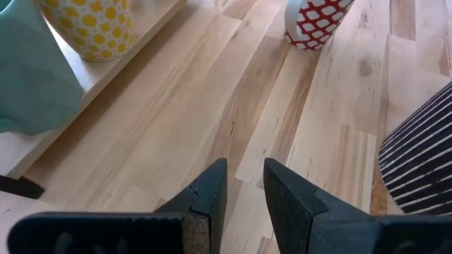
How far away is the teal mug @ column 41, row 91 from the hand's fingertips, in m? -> 0.171 m.
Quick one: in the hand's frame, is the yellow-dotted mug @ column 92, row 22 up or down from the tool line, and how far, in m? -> 0.076 m up.
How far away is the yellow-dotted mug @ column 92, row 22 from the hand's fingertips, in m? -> 0.194 m.
